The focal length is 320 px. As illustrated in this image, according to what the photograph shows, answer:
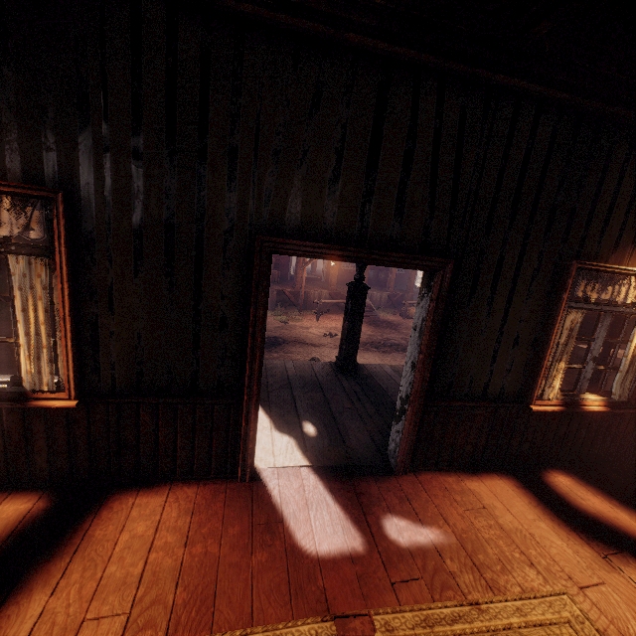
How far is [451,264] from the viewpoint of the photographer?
2.92 metres

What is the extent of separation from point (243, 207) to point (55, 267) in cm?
145

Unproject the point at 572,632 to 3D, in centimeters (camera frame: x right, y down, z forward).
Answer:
(170, 210, 212)

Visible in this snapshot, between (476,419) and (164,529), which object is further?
(476,419)

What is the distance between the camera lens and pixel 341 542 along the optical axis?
8.48ft

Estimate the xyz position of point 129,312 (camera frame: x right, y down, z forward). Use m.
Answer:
(-1.52, -0.04, 2.57)

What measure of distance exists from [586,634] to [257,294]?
329cm

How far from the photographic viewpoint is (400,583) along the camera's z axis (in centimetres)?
232

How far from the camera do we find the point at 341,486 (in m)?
3.18

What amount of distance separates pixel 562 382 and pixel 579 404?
783 centimetres

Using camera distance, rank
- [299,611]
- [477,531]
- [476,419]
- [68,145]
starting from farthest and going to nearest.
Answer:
[476,419] > [477,531] > [68,145] > [299,611]

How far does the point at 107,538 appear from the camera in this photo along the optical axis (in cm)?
238

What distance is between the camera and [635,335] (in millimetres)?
3641

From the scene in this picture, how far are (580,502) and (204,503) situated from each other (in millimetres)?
3846

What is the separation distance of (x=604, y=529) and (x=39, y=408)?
5206 millimetres

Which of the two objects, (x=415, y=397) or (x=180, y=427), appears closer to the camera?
(x=180, y=427)

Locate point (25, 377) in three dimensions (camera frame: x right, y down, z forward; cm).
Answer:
(-229, 46, 249)

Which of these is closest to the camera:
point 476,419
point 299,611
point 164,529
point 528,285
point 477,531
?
point 299,611

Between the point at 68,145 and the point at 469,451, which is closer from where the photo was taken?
the point at 68,145

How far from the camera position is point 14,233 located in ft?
7.30

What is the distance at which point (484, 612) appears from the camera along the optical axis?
2.18m

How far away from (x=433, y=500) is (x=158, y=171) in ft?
12.4

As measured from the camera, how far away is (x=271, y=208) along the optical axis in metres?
2.57
